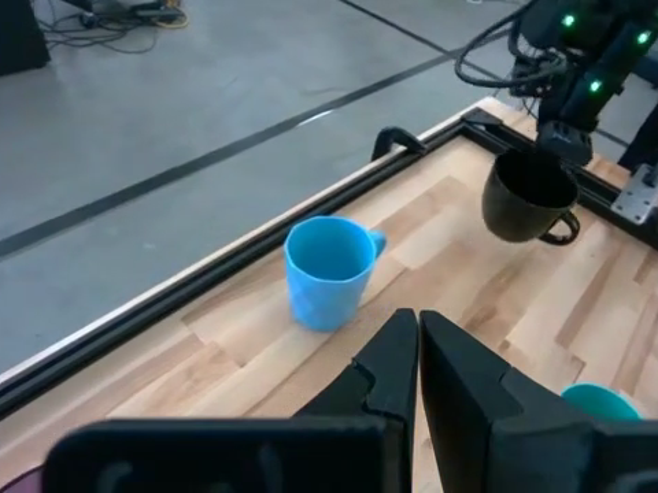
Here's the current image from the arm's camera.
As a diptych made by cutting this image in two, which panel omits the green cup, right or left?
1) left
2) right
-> 1
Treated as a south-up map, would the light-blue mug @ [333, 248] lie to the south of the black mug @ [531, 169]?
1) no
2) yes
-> 1
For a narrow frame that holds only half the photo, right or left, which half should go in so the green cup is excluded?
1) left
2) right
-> 1
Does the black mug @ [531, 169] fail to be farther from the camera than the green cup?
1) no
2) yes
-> 1
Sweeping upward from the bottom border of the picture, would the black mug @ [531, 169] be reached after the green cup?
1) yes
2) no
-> 1
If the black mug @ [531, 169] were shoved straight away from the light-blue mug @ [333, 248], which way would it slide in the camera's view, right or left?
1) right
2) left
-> 1
